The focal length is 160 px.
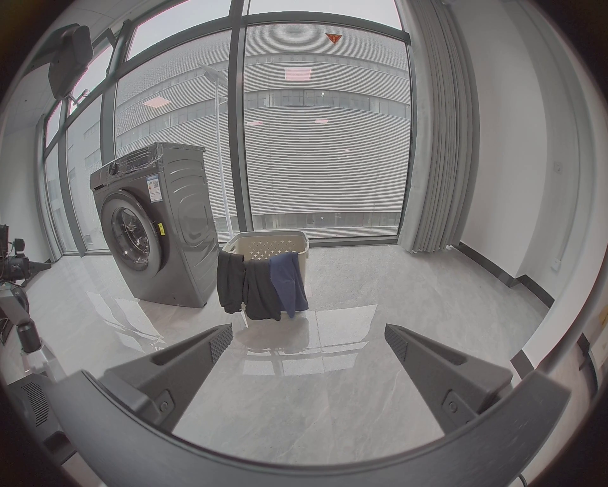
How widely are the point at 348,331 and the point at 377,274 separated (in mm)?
536

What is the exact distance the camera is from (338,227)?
150.2cm

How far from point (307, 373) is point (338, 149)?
1.448 m

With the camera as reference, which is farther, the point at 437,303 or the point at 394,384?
the point at 437,303

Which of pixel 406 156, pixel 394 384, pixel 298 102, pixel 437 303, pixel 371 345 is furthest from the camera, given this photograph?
pixel 406 156

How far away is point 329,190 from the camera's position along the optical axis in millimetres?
1351

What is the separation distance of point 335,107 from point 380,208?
95.6cm

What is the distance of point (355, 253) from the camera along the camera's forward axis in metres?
1.351

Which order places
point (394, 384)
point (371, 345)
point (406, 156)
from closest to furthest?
1. point (394, 384)
2. point (371, 345)
3. point (406, 156)

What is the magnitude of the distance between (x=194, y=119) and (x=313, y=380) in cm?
181.0

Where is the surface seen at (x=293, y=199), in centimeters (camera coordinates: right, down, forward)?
(-9.1, -36.9, 136.3)

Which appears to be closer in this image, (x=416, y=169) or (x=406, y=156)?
(x=416, y=169)

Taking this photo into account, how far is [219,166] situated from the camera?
1119 millimetres

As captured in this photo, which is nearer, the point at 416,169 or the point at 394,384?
the point at 394,384

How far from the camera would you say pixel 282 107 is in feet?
3.404

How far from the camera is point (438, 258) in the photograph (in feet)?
4.044

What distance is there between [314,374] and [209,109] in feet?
5.795

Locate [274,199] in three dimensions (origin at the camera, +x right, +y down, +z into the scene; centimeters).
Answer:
(-25.3, -37.0, 134.8)

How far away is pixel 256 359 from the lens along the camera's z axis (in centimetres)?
56.7

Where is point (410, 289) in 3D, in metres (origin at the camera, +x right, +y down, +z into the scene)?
(0.666, 0.293, 0.913)

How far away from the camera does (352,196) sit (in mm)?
1389

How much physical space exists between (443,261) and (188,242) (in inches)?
73.07

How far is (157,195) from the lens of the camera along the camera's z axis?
514mm
